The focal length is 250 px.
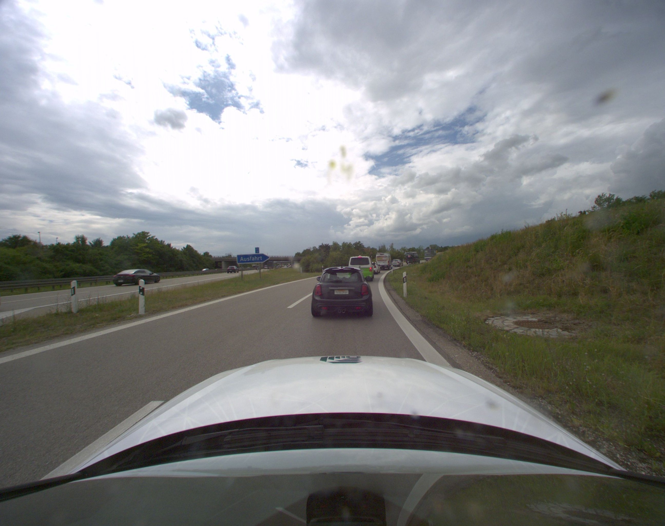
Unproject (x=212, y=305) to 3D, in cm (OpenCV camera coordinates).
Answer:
(-470, 163, 937)

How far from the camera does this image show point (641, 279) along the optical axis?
225 inches

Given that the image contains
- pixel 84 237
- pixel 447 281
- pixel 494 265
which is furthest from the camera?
pixel 84 237

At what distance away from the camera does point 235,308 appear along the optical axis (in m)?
8.65

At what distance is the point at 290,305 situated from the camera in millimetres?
8939

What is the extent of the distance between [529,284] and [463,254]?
1161 centimetres

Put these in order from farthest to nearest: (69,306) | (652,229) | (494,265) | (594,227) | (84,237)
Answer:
(84,237)
(494,265)
(69,306)
(594,227)
(652,229)

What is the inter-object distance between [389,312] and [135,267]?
73.2 m

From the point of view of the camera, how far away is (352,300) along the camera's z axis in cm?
658

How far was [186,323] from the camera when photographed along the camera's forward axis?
6457 millimetres

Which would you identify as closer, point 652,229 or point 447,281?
point 652,229

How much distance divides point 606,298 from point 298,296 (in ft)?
32.6

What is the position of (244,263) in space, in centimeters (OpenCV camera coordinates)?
(-983, 18, 2642)

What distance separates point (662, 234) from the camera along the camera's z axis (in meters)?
6.53

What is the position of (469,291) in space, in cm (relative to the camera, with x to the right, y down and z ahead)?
(616, 139, 1158)

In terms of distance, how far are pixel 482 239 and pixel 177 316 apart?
69.2 ft

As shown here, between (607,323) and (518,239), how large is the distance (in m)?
8.74

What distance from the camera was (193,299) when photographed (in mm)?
10862

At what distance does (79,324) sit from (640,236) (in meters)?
15.0

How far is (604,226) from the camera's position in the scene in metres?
8.48

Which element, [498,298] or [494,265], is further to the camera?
[494,265]

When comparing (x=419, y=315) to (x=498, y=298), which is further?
(x=498, y=298)

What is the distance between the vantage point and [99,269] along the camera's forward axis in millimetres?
49080
